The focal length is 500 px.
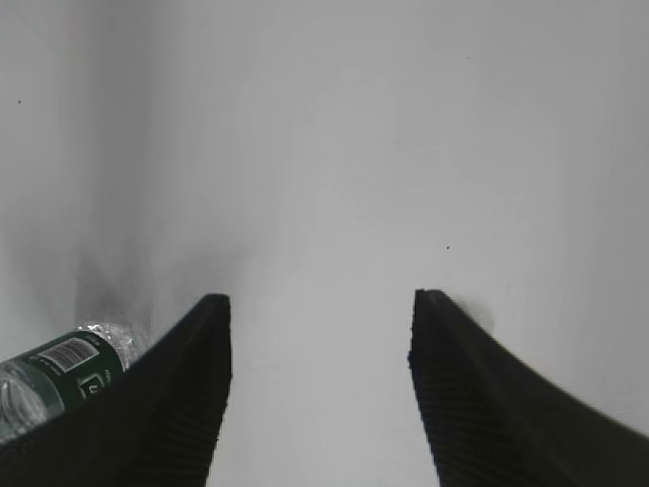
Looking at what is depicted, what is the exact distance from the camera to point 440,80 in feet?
0.945

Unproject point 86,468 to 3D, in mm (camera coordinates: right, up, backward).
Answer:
(-28, -28, -58)

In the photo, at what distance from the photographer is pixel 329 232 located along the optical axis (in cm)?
31.7

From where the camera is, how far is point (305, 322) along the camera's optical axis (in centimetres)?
32.8

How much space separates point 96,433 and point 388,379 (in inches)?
10.60

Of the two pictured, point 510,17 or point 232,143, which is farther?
point 232,143

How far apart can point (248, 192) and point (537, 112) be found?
18.1 cm

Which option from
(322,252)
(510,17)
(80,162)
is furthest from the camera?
(80,162)

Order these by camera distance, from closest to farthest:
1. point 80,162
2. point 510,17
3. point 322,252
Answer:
point 510,17
point 322,252
point 80,162

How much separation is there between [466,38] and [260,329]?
8.77 inches

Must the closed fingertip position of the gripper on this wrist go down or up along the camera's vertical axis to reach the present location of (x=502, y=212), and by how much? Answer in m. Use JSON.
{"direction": "up", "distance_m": 0.033}

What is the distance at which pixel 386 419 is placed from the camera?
0.320 meters

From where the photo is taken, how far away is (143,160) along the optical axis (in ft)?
1.141

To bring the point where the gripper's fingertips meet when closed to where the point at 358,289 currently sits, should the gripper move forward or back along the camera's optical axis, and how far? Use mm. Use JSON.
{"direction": "forward", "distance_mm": 195}

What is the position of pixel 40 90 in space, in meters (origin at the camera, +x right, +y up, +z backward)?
(-0.208, 0.097, -0.364)

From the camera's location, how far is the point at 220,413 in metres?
0.112

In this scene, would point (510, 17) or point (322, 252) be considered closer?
point (510, 17)

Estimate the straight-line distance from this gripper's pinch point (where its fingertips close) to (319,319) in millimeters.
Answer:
208

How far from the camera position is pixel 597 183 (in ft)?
0.891

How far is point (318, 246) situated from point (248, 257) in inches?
1.97

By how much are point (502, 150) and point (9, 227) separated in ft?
1.182

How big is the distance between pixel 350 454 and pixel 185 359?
0.277 m

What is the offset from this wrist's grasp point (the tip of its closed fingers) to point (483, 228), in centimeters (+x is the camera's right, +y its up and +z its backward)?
(9.2, 2.3, -17.0)

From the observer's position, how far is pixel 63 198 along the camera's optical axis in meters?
0.369

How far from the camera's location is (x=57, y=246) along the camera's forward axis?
37.5 cm

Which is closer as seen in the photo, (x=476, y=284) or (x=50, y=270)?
(x=476, y=284)

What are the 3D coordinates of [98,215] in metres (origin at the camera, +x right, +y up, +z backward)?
(-0.165, 0.007, -0.362)
